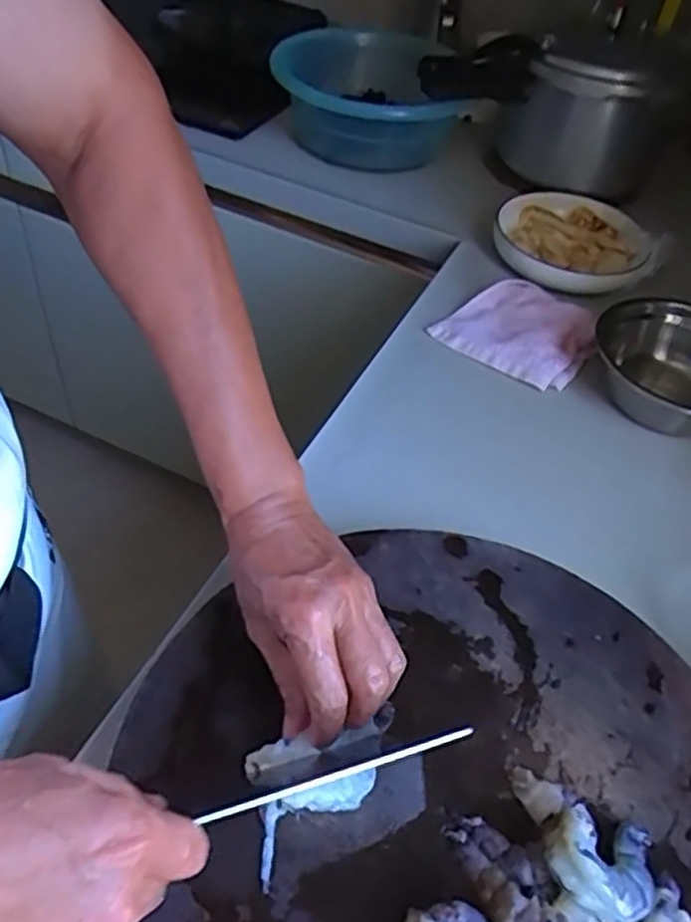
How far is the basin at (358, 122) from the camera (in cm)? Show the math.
Endpoints: (290, 103), (469, 103)
True span ≈ 25.4 cm
Apparent span = 469 − 290 = 179 px
Focal length ≈ 730 px
Distance from the camera = focal length × true span / apparent span = 730 × 25.4 / 179 = 103.6 cm
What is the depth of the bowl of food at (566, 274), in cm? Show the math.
Endpoints: (492, 228), (653, 261)
True span ≈ 19.9 cm
Apparent span = √((653 − 492)² + (261 − 228)²) = 164 px
Distance from the camera = focal length × true span / apparent span = 730 × 19.9 / 164 = 88.6 cm
